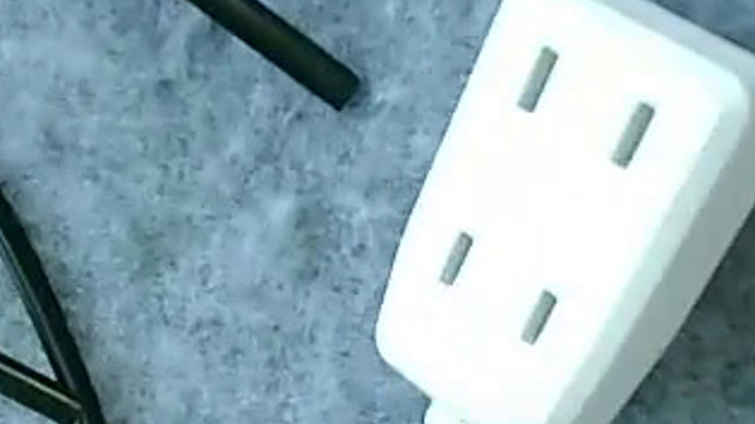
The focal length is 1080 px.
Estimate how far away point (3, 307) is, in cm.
16.6
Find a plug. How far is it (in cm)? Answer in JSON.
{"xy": [612, 144], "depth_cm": 10.7}
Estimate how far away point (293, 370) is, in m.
0.151
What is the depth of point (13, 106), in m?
0.158
